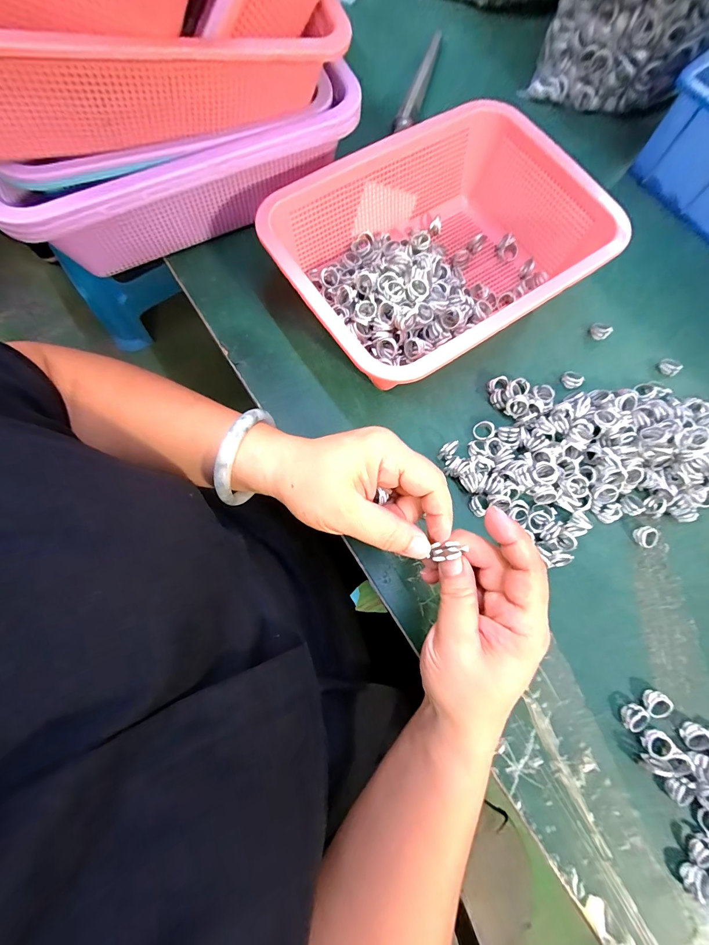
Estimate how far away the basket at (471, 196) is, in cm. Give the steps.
Edges: (315, 317), (569, 156)
True span ≈ 26.8 cm
Span in pixels = √((569 - 315)² + (317 - 156)²) = 301 px
Focal length ≈ 370 px
Depth = focal length · true span / span in pixels = 370 · 26.8 / 301 = 32.9 cm
